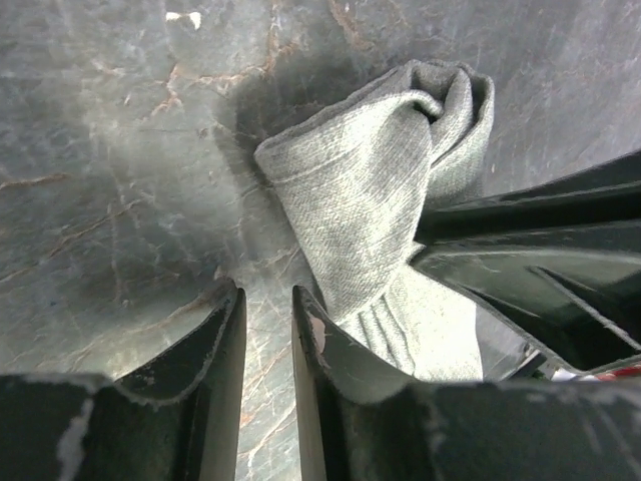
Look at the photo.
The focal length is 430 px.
How much does the wrist need to advance for the fingertips to be even with the cloth near (382, 159)? Reply in plain English.
I'd say 20mm.
Looking at the gripper, is the cloth near (382, 159) off to its left or its right? Reply in plain English.
The cloth near (382, 159)? right.
